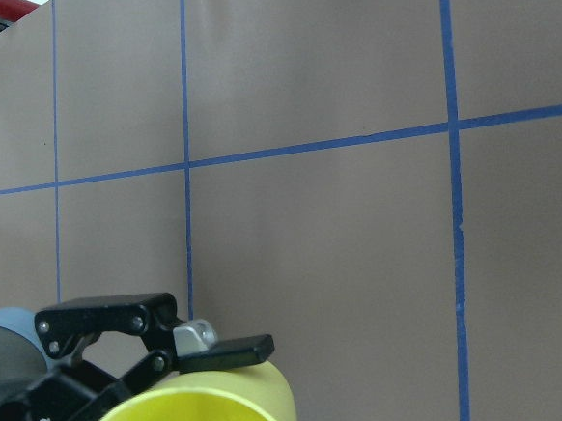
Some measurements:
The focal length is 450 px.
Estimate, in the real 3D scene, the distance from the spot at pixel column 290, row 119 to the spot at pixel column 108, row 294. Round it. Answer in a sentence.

It comes to 49 centimeters.

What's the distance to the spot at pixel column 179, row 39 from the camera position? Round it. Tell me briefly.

Roughly 70 centimeters from the viewpoint.

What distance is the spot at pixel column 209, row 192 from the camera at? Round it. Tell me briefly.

66 centimeters from the camera.

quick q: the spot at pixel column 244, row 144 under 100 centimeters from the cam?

Yes.

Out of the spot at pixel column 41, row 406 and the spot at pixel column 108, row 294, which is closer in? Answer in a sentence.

The spot at pixel column 41, row 406 is closest.

